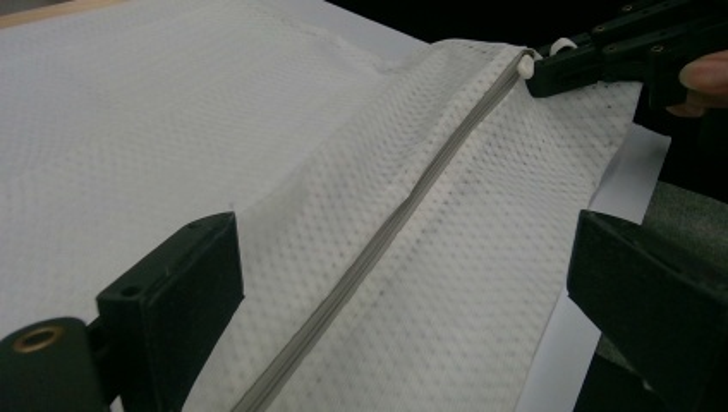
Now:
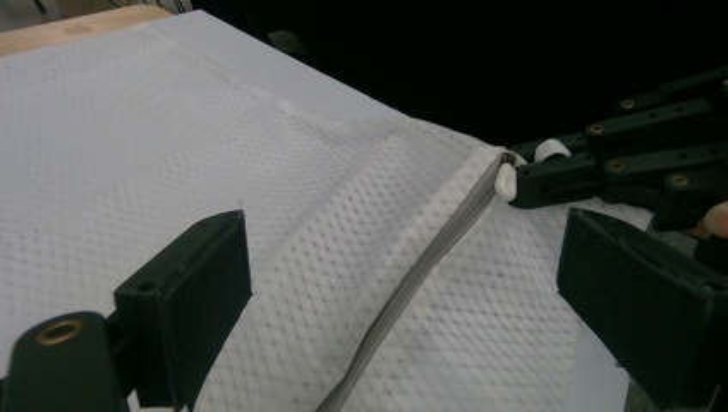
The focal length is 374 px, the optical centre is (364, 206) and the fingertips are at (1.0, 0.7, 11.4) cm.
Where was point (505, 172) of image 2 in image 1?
[525, 58]
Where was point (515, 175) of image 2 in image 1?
[533, 63]
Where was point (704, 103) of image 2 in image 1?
out of view
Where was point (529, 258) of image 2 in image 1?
[547, 137]
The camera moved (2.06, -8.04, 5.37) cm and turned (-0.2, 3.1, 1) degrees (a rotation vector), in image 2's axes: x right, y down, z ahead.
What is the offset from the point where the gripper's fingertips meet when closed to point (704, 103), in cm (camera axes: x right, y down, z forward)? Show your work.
Same point in image 1: out of view, so can't triangulate
Estimated depth ≈ 16.7 cm
Right of the camera ≈ 15.4 cm
Down from the camera ≈ -4.6 cm
Offset = (right, down, depth) − fingertips = (15.4, -4.6, 16.7) − (1.0, 0.7, 11.4) = (14.4, -5.3, 5.3) cm
Is that point where the fingertips would close? no
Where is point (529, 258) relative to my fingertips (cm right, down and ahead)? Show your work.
Same point in image 1: (547, 137)
Lens distortion: small
With the camera's turn undone = (547, 137) rotated by (0.2, -3.1, -1) degrees = (521, 134)
Shift in y = 134 − 258 = -124 px
Pixels from centre = 134 − 206 = -72 px
Depth = (focal length × move down − pixels from centre × move ahead) / shift = (374 × (-8.04) − (-72) × 5.37) / (-124) = (-3006.96 − (-386.64)) / (-124) = -2620.32 / (-124) = 21.1 cm
Right of the camera = (x − centre x) × depth / focal length = (529 − 364) × 21.1 / 374 = 9.3 cm
Down from the camera = (y − centre y) × depth / focal length = (258 − 206) × 21.1 / 374 = 2.9 cm
Offset = (right, down, depth) − fingertips = (9.3, 2.9, 21.1) − (1.0, 0.7, 11.4) = (8.3, 2.2, 9.7) cm
Is that point where the fingertips would close? no
